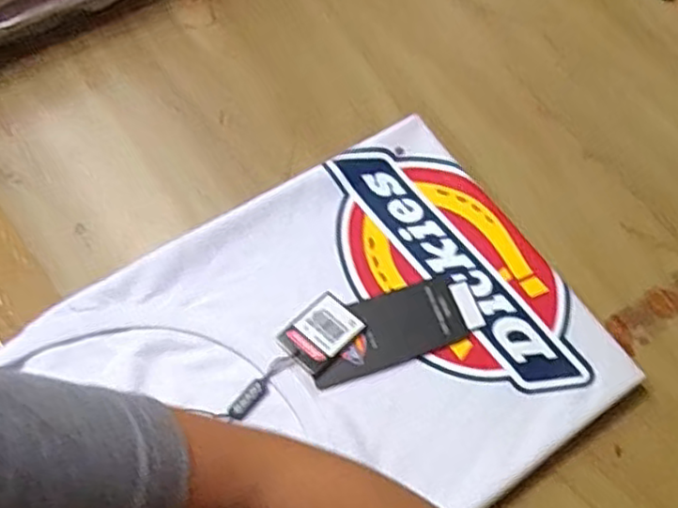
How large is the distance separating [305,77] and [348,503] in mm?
385

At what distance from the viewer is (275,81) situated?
581 millimetres

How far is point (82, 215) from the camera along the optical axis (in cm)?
51.5

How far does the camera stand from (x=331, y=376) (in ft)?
1.445

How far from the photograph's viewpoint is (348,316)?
0.458m

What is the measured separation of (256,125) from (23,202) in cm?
17.8

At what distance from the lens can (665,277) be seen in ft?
1.623

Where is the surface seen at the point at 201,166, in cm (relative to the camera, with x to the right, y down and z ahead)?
(-10.0, -6.1, 53.3)

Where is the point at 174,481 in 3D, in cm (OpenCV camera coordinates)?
(-6.0, 8.4, 24.7)

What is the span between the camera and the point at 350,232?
0.495 meters

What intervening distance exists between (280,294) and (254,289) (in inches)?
0.69

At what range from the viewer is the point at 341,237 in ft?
1.612

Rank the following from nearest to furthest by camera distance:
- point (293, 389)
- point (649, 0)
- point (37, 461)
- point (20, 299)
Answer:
1. point (37, 461)
2. point (293, 389)
3. point (20, 299)
4. point (649, 0)

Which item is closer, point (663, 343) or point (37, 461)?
point (37, 461)

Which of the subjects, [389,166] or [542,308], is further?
[389,166]

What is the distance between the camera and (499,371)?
445 mm

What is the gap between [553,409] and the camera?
1.407 feet

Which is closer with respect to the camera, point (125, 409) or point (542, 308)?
point (125, 409)

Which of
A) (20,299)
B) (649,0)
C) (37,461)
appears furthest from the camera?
(649,0)

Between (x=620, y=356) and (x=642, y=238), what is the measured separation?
108 mm

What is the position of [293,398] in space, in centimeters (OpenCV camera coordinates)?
(-2.9, 9.4, 43.3)

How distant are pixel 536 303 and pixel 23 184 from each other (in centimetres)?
37.4

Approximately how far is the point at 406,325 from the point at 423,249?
6.1 cm
